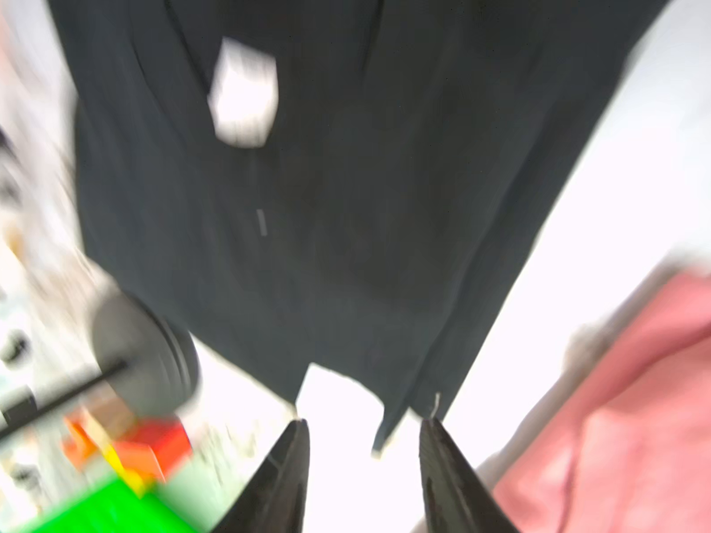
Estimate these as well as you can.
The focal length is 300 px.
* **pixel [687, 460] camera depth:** 0.107 m
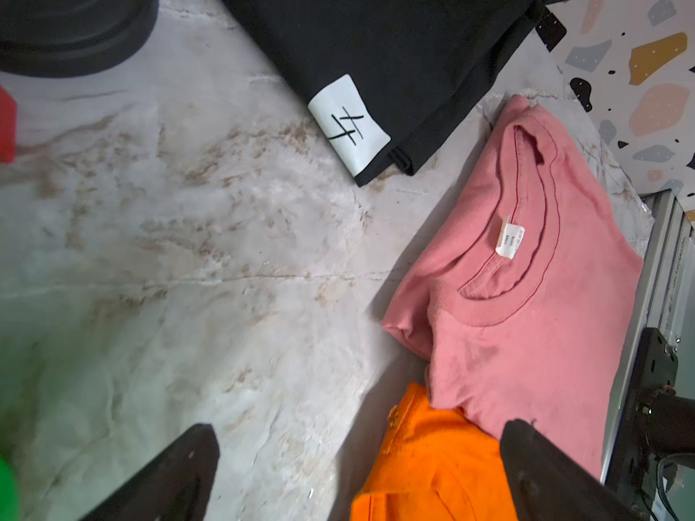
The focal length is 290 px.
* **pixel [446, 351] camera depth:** 0.169 m
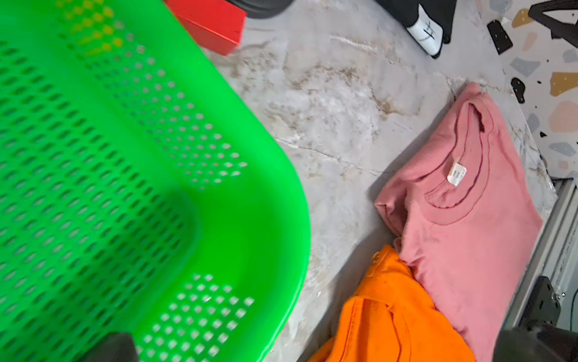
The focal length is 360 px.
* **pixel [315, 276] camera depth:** 0.335 m
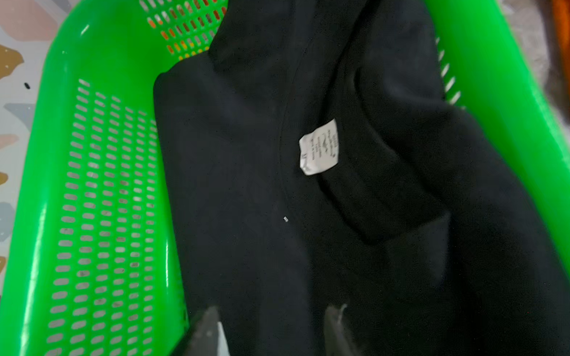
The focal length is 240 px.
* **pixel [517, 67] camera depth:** 0.098 m
